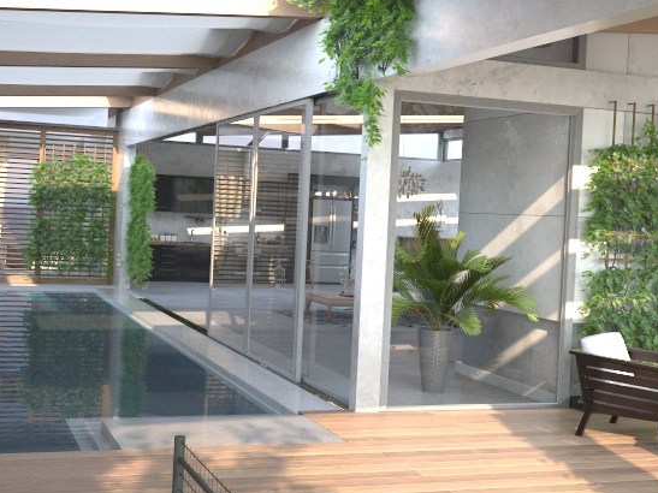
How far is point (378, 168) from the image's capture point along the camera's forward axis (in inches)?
342

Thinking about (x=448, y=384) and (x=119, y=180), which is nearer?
(x=448, y=384)

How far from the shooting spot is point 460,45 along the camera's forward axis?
713 cm

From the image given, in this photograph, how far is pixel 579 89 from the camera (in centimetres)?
930

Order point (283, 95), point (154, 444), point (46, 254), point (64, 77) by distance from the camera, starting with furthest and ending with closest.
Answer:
point (46, 254) → point (64, 77) → point (283, 95) → point (154, 444)

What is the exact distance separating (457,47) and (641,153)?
294 centimetres

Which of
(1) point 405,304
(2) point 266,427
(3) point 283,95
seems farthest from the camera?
(3) point 283,95

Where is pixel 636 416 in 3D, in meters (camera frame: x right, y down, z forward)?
(2.28, 1.26, 7.89)

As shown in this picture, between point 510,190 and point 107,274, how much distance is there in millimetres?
13678

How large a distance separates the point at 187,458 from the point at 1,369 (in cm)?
442

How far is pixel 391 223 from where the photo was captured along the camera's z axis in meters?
8.77

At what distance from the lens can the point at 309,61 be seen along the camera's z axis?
10128 mm

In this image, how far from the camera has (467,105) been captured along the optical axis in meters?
8.96

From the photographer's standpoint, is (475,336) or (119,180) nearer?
(475,336)

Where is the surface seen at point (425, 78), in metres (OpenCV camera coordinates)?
(0.80, -1.39, 8.80)

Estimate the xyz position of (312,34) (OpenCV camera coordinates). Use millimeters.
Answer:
(-159, -2012, 10081)

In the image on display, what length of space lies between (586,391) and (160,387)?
4.01 meters

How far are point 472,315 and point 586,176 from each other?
163 centimetres

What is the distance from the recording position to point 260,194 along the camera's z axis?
1162cm

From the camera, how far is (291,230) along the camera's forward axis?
1052 cm

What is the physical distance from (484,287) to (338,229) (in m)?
1.40

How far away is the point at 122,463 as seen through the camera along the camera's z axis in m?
6.66

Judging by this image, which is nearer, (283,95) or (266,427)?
(266,427)
